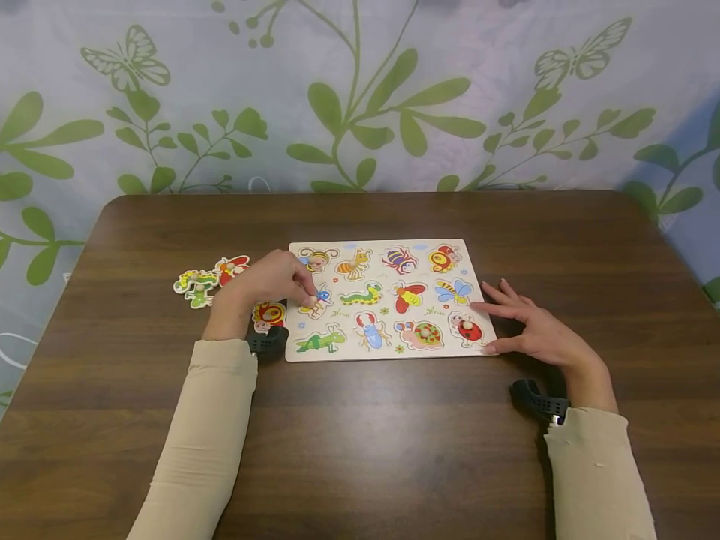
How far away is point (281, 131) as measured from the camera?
1.835ft

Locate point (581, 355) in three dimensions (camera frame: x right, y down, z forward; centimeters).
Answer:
(26.1, 11.2, 43.9)

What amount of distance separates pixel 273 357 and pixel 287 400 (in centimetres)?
6.6

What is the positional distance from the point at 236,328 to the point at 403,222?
0.366 metres

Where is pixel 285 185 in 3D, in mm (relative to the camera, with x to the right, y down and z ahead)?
(-146, -182, 676)

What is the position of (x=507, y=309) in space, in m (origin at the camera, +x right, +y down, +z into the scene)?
(0.203, 0.061, 0.506)

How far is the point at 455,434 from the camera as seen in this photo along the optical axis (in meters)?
0.444

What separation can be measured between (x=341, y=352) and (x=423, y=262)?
217 millimetres

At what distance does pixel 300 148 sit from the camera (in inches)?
23.16

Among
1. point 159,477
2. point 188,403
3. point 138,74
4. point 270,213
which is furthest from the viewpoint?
point 270,213

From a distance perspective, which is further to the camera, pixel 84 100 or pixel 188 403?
pixel 84 100

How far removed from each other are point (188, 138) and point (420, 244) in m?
0.440

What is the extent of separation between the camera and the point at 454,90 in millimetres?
504

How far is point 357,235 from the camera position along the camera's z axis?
0.609 meters

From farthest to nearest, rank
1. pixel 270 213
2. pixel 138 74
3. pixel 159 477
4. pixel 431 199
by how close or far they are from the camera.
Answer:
pixel 431 199 > pixel 270 213 > pixel 138 74 > pixel 159 477

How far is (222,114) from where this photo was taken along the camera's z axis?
533 mm

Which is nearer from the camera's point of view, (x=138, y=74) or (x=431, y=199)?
(x=138, y=74)

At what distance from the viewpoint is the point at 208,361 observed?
38.8 centimetres

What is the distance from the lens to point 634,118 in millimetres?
584

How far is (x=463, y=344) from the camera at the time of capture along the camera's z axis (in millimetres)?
506

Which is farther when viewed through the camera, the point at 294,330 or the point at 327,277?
the point at 327,277

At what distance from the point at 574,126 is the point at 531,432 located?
525 millimetres

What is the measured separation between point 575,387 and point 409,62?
50.0 centimetres
